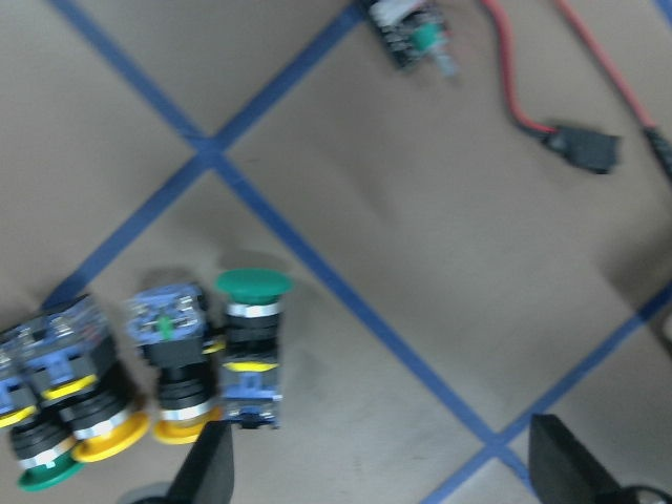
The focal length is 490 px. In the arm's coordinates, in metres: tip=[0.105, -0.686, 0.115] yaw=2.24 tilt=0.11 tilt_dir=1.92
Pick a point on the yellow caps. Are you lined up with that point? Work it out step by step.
Yellow caps: at (106, 446)
Spot straight below the gripper: (340, 324)
Error right in the image ~ -0.121 m
Error up in the image ~ -0.047 m
Image right, in the arm's axes = (cos(yaw), sin(yaw)) = (cos(2.24), sin(2.24)) = (-0.620, 0.784)
Image up, in the arm's axes = (-sin(yaw), cos(yaw)) = (-0.784, -0.620)
Move = error right * image right + error up * image up = -0.121 * (-0.620, 0.784) + (-0.047) * (-0.784, -0.620) = (0.112, -0.066) m
Goal = tip + move = (0.105, -0.686) + (0.112, -0.066) = (0.217, -0.752) m
Length of the move = sqrt(0.112**2 + (-0.066)**2) = 0.130 m
Lined up (within 0.02 m)? 0.130 >= 0.02, so no
